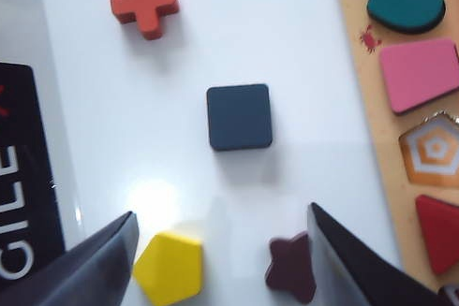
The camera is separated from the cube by 23.3 cm.
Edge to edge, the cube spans 3.5 cm.
